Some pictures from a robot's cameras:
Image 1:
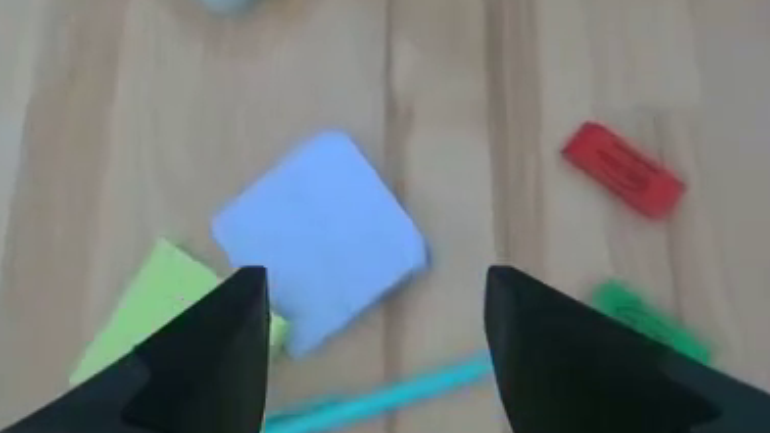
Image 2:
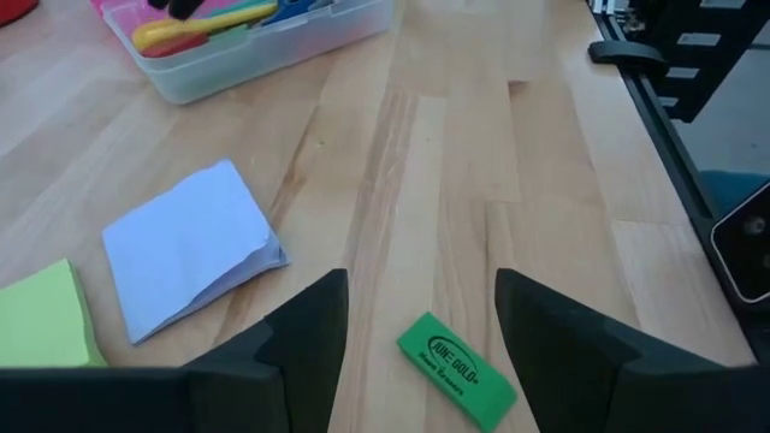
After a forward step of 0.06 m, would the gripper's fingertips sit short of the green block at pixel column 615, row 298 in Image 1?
Yes
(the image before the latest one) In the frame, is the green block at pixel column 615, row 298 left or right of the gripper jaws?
Right
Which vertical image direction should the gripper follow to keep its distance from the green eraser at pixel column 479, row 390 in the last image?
Up
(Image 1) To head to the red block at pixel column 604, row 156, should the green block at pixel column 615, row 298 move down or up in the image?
Up
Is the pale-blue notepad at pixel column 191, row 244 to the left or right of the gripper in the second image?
Left
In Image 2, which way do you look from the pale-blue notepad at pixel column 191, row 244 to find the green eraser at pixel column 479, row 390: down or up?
Down
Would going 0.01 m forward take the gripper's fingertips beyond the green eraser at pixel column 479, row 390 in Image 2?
No
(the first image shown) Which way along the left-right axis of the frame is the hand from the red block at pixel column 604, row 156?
Left
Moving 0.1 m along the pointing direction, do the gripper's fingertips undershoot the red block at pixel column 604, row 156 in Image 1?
Yes
